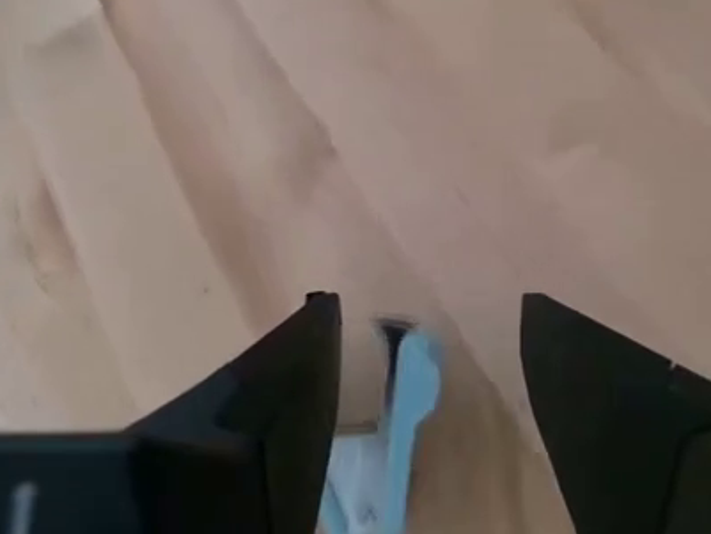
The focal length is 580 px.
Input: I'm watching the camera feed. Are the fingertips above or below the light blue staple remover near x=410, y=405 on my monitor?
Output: Above.
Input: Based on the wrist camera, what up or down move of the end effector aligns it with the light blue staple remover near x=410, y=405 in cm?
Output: Down 4.1 cm.
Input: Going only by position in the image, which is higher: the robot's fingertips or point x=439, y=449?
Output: The robot's fingertips.
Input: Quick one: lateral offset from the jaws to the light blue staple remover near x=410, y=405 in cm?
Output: Left 0.3 cm.
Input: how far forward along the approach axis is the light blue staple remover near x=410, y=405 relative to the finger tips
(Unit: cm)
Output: 3.0 cm.
